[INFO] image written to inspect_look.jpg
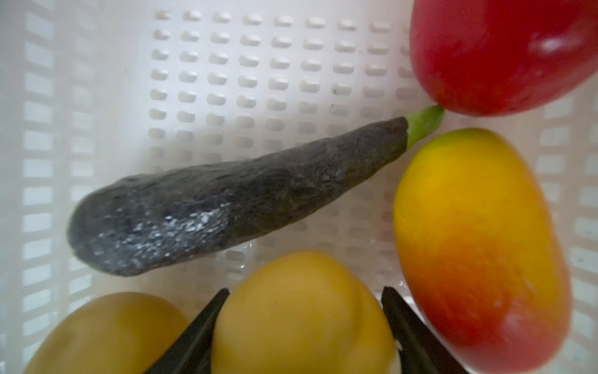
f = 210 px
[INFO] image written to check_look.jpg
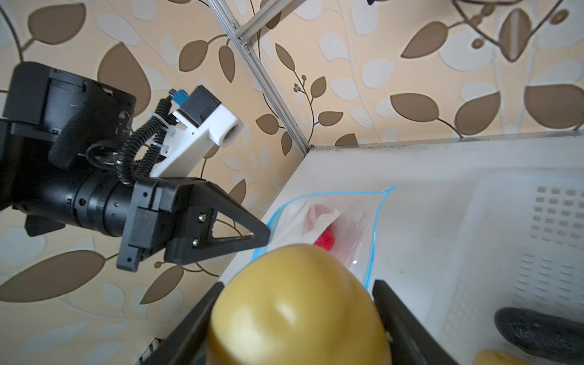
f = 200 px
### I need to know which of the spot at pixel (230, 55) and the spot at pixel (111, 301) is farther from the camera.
spot at pixel (230, 55)

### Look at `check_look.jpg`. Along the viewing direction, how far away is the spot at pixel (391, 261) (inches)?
14.4

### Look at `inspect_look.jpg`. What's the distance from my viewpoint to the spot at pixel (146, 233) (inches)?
2.9

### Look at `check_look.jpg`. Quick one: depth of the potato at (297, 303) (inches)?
2.5

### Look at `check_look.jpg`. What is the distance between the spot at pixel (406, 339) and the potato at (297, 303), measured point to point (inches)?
1.6

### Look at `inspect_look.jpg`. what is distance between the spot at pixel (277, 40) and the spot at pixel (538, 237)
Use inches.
4.9

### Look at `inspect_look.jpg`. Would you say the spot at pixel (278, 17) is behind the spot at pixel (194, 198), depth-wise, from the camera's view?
yes

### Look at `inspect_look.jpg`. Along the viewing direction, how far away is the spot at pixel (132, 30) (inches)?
4.2

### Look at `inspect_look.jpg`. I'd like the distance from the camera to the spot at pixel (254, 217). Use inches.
3.0

